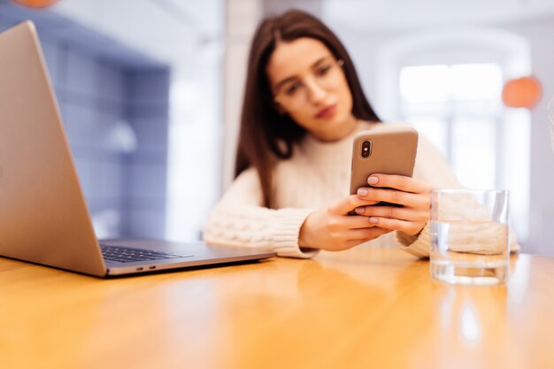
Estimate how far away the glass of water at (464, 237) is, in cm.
55.2
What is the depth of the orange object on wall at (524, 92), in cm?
381.8
